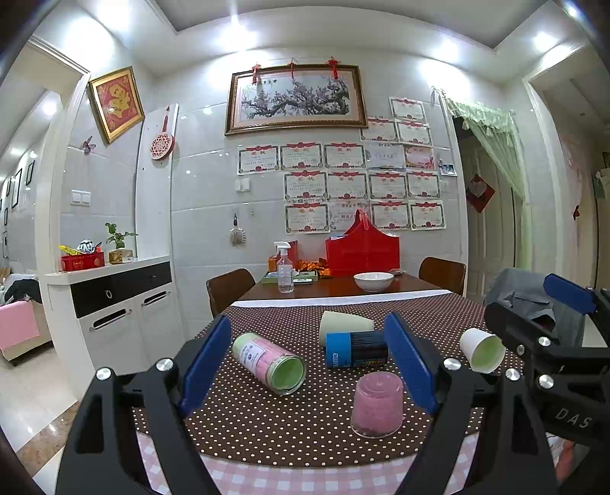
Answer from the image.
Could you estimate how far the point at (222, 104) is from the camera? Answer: 140.3 cm.
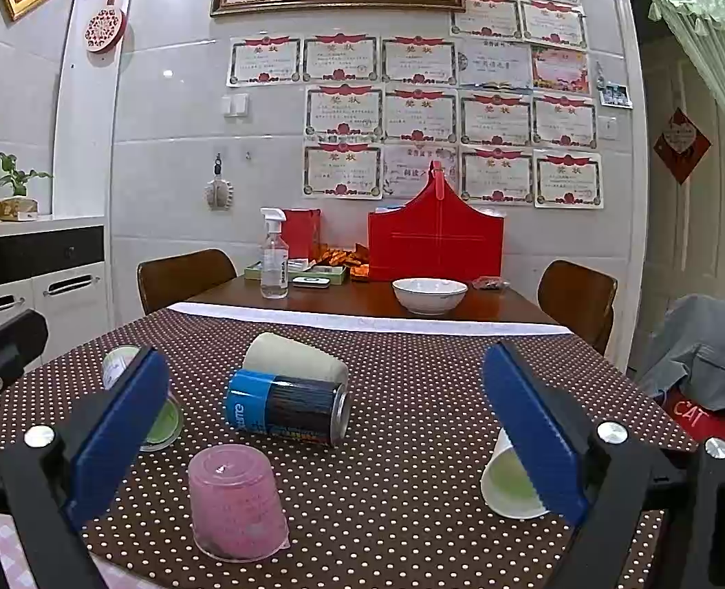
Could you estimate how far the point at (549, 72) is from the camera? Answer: 130.5 cm.
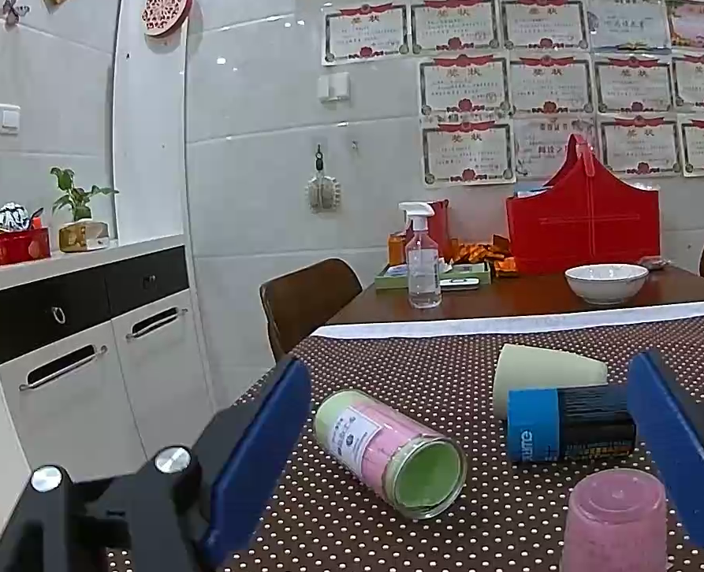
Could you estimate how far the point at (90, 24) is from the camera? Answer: 144.3 cm.
